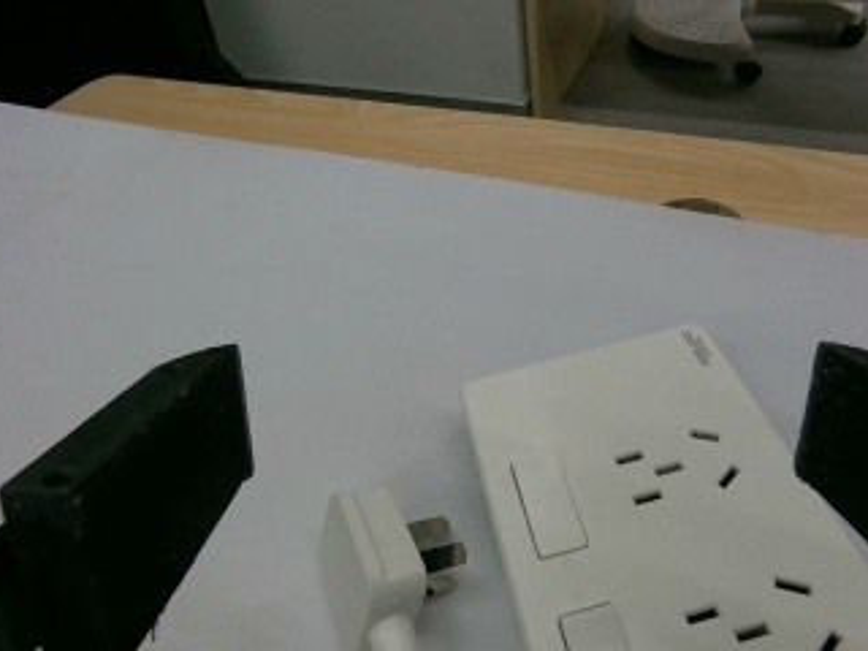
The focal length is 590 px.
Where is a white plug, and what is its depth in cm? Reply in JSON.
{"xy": [386, 557], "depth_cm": 14.9}
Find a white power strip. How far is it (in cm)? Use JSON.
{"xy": [679, 549], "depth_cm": 15.0}
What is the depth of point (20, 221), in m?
0.352
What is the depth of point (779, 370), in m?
0.210
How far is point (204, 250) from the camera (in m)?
0.305
